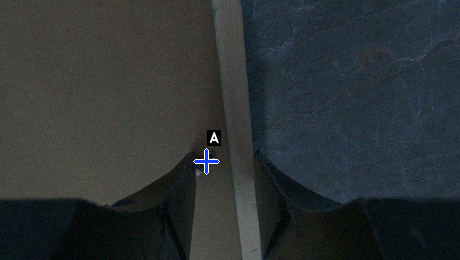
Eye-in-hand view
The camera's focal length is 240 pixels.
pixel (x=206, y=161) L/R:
Left
